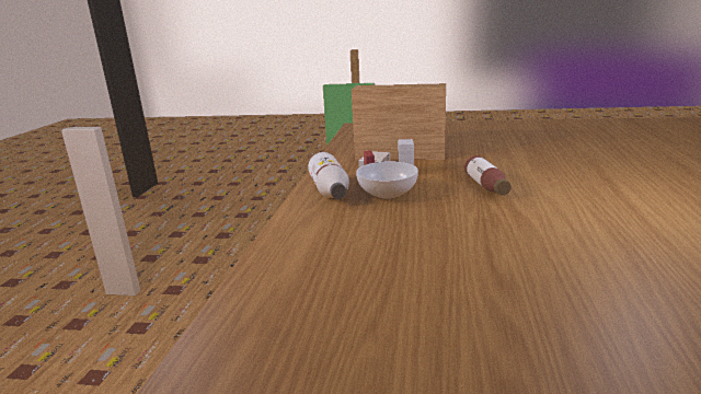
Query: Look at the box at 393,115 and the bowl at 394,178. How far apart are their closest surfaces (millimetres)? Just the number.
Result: 179
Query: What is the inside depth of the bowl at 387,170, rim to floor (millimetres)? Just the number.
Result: 49
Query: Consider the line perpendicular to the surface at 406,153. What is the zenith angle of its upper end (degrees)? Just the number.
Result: 90
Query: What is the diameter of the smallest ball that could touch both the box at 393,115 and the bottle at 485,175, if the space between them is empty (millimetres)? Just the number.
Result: 135
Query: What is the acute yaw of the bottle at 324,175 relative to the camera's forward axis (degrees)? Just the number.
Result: 12
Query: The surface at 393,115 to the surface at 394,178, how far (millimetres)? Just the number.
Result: 218
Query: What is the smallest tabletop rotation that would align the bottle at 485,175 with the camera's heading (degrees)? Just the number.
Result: 7
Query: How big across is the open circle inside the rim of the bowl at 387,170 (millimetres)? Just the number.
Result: 121
